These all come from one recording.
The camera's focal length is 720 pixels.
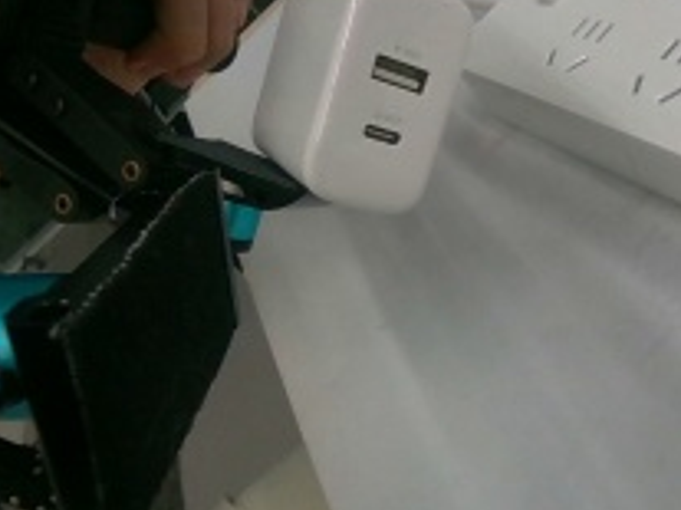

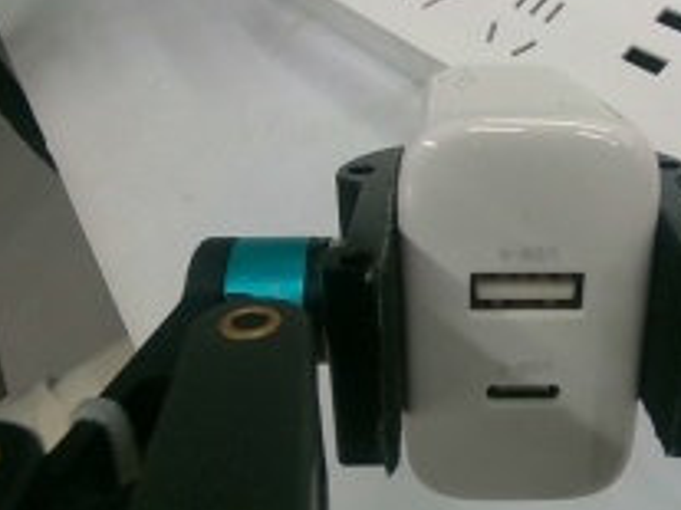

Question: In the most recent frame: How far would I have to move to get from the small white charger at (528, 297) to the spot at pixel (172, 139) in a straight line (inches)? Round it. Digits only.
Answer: 10

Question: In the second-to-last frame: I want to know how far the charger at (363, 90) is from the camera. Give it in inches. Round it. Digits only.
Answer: 6

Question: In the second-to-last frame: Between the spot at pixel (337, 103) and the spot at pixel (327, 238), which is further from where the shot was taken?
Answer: spot at pixel (327, 238)

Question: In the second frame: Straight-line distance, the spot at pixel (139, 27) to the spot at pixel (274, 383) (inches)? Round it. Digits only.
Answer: 13

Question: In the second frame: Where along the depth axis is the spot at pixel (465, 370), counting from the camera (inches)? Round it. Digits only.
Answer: 4

